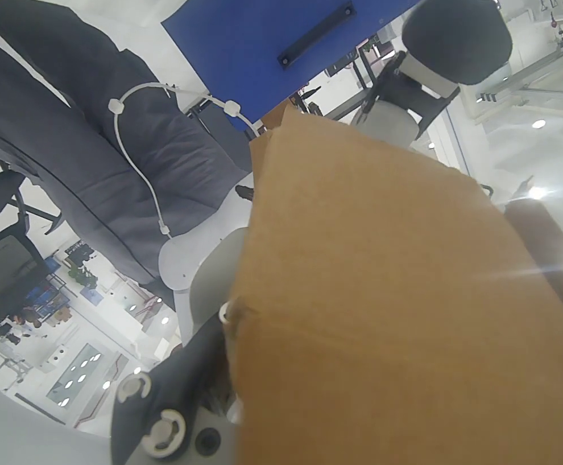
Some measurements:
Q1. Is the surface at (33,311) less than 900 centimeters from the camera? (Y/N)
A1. Y

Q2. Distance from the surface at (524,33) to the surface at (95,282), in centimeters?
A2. They're about 913 centimeters apart.

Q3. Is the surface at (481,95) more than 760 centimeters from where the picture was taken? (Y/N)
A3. N

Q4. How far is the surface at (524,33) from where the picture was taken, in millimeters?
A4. Approximately 4745 millimeters.

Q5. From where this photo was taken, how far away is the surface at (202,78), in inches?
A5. Depth: 19 inches.

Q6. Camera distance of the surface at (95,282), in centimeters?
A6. Approximately 506 centimeters.

